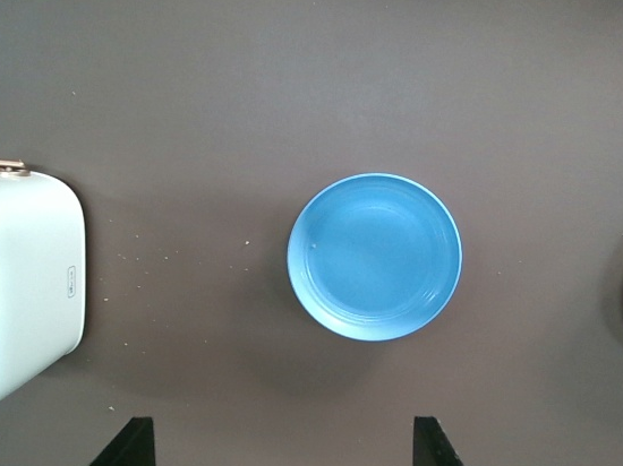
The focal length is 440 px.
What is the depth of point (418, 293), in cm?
52.5
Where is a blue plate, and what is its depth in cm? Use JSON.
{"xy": [375, 252], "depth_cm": 52.0}
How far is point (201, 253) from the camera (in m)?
0.537
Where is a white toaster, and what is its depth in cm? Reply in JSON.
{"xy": [16, 222], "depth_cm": 41.0}
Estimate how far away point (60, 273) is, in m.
0.482
